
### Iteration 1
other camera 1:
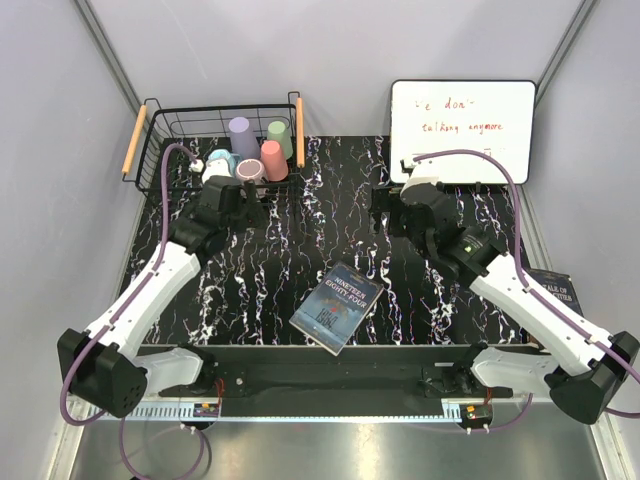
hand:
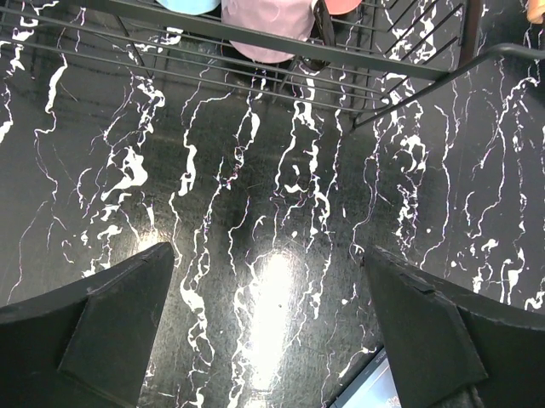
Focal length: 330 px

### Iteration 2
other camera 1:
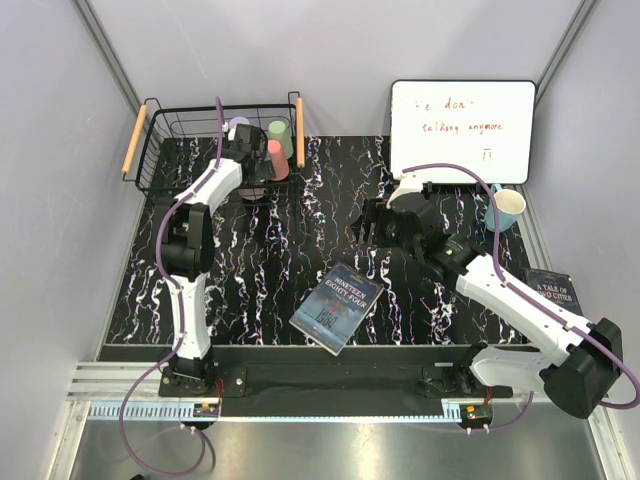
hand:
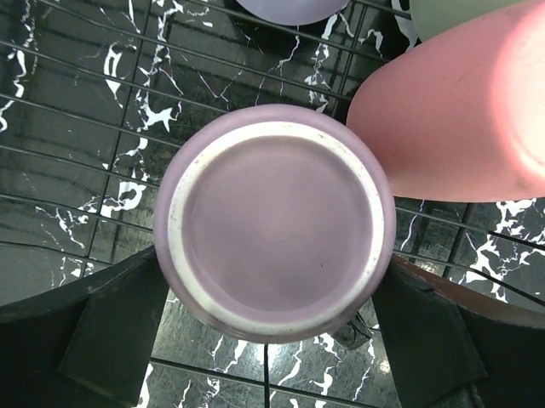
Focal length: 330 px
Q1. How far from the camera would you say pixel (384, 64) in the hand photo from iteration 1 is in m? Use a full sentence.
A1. Relative to the camera, pixel (384, 64) in the hand photo from iteration 1 sits at a depth of 0.207 meters.

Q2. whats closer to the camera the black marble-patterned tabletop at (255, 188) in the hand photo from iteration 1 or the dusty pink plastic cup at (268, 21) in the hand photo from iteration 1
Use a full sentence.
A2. Of the black marble-patterned tabletop at (255, 188) in the hand photo from iteration 1 and the dusty pink plastic cup at (268, 21) in the hand photo from iteration 1, the shallower in depth is the dusty pink plastic cup.

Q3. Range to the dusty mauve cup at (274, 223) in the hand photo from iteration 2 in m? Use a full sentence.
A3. From where the picture was taken, the dusty mauve cup at (274, 223) in the hand photo from iteration 2 is about 0.110 meters away.

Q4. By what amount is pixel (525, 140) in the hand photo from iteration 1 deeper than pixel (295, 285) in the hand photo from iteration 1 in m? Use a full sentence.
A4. With pixel (295, 285) in the hand photo from iteration 1 set to zero depth, pixel (525, 140) in the hand photo from iteration 1 sits at 0.055 meters.

